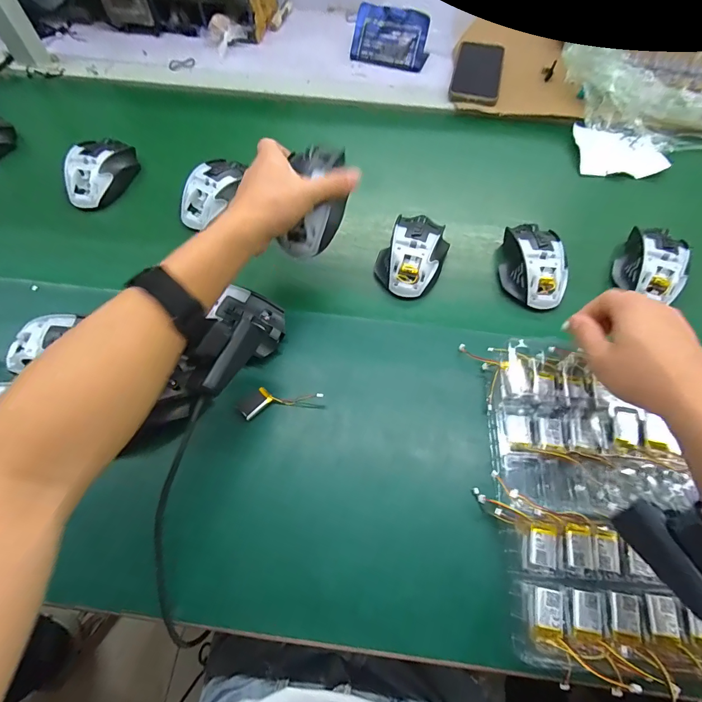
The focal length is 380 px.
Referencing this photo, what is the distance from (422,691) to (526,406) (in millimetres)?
307

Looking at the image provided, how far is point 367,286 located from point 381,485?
0.236 meters

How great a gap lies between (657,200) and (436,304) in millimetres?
605

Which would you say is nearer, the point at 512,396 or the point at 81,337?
the point at 81,337

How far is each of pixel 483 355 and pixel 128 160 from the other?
1.753 feet

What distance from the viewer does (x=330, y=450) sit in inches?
14.24

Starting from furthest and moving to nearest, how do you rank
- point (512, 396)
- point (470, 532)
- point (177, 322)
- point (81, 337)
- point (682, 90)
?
1. point (682, 90)
2. point (512, 396)
3. point (470, 532)
4. point (177, 322)
5. point (81, 337)

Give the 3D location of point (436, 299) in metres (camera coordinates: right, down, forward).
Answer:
(0.103, -0.060, 0.461)

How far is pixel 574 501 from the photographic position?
1.030ft

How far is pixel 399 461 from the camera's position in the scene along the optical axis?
352 millimetres

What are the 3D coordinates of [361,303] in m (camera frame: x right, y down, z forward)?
(0.013, -0.056, 0.461)

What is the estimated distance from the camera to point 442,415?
14.91 inches

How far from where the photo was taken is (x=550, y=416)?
0.358 m

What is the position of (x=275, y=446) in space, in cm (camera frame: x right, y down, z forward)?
(-7.2, 9.3, 36.3)

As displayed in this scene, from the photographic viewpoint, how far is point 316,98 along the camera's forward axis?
2.010 ft

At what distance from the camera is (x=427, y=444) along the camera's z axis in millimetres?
362

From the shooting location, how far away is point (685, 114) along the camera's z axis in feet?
1.910

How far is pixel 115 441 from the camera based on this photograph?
25.4cm

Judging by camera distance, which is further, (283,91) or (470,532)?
(283,91)

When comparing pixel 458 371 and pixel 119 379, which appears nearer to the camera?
pixel 119 379

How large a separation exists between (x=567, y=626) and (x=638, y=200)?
0.783 meters

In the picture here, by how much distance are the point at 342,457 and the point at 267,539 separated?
0.096 meters

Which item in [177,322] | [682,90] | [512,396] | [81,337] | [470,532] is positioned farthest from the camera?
[682,90]
